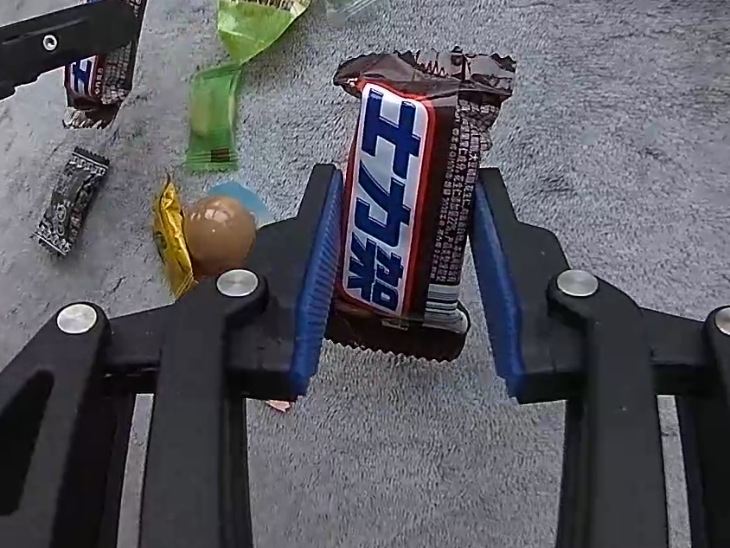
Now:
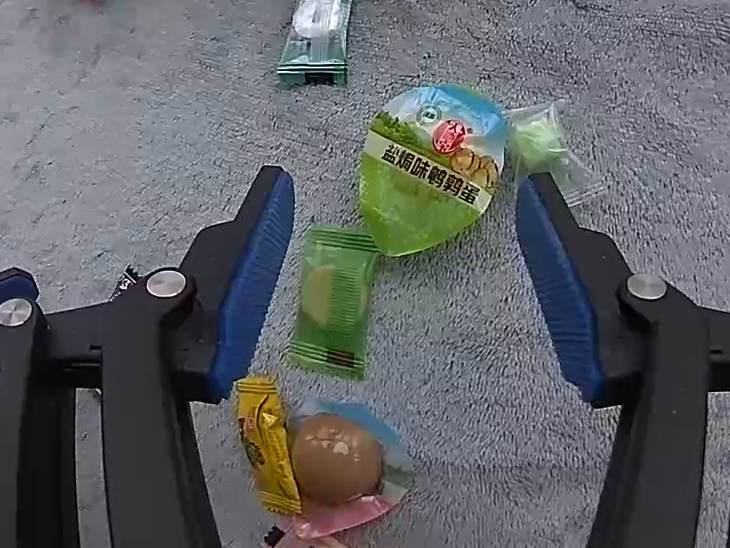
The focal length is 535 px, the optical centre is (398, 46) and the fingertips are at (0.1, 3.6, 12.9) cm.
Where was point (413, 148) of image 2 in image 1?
out of view
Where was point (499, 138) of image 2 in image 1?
out of view
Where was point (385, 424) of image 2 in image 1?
[254, 197]
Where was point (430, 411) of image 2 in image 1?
[286, 180]
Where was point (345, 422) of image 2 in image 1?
[224, 198]
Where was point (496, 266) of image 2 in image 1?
[321, 61]
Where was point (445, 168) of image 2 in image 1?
out of view
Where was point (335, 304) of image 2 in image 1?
[212, 115]
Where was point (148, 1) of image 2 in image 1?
out of view
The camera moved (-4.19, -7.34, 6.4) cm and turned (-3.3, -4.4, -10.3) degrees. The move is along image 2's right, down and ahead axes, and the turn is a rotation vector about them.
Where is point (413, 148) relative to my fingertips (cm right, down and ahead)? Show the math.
Same point in image 1: out of view, so can't triangulate
Estimated depth ≈ 14.6 cm
Right of the camera = (x − centre x) × depth ÷ focal length = (413 − 398) × 14.6 ÷ 535 = 0.4 cm
Down from the camera = (y − centre y) × depth ÷ focal length = (148 − 46) × 14.6 ÷ 535 = 2.8 cm
Offset = (right, down, depth) − fingertips = (0.4, 2.8, 14.6) − (0.1, 3.6, 12.9) = (0.3, -0.8, 1.7) cm
Between the fingers? no
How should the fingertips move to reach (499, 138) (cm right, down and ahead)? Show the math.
Same point in image 1: out of view, so can't triangulate
Estimated depth ≈ 14.9 cm
Right of the camera = (x − centre x) × depth ÷ focal length = (499 − 398) × 14.9 ÷ 535 = 2.8 cm
Down from the camera = (y − centre y) × depth ÷ focal length = (138 − 46) × 14.9 ÷ 535 = 2.6 cm
Offset = (right, down, depth) − fingertips = (2.8, 2.6, 14.9) − (0.1, 3.6, 12.9) = (2.7, -1.0, 2.0) cm
Between the fingers? no
